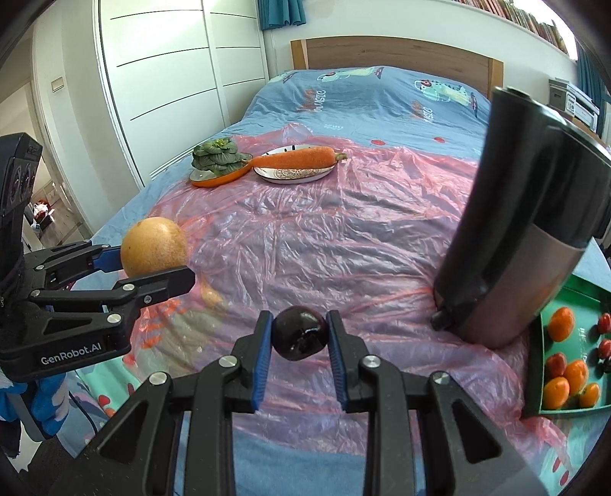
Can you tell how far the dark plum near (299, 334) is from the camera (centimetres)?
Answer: 10.4 centimetres
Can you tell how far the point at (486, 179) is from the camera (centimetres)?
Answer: 8.5 centimetres
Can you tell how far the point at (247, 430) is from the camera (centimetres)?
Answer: 16.3 centimetres
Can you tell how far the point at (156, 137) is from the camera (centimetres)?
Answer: 89.8 centimetres
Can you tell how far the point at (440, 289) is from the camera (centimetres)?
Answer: 14.3 centimetres
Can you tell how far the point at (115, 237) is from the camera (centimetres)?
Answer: 43.7 centimetres
